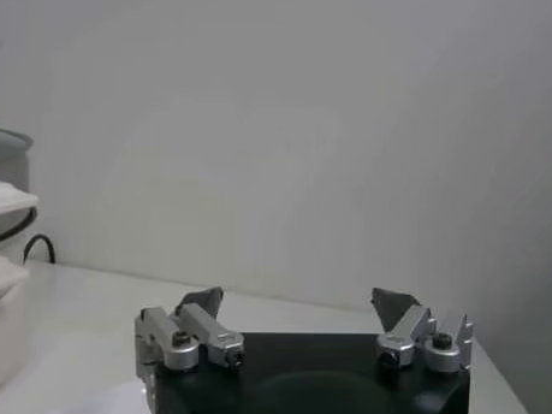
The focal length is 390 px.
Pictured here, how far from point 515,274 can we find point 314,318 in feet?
0.940

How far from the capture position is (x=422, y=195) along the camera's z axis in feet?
1.749

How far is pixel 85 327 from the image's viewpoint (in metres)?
0.479

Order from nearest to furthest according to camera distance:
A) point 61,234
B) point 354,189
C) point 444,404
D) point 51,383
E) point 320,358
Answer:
point 444,404 → point 320,358 → point 51,383 → point 354,189 → point 61,234

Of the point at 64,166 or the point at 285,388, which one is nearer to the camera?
the point at 285,388

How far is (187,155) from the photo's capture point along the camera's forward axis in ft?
1.845

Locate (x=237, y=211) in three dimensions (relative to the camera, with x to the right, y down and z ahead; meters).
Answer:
(-0.056, 0.006, 0.571)

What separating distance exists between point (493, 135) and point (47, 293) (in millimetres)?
637

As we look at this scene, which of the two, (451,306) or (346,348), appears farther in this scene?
(451,306)

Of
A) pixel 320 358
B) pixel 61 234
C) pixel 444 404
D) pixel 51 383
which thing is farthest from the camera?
pixel 61 234

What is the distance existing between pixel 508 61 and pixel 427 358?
0.473 metres

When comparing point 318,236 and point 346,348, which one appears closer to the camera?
point 346,348

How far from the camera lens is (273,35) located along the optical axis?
0.513m

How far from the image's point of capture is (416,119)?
0.512 metres

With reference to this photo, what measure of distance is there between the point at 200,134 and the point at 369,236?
279mm

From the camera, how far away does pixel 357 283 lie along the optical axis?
573mm

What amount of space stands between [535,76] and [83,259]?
68.9 centimetres

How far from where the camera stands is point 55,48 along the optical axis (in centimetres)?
55.7

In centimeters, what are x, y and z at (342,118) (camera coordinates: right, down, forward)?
(8.8, -11.8, 52.4)

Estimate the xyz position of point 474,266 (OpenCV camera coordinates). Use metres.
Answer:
(0.278, 0.083, 0.547)

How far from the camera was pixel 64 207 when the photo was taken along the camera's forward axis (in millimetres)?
605

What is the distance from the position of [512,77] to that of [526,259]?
0.244 metres

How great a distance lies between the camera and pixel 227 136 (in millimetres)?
549
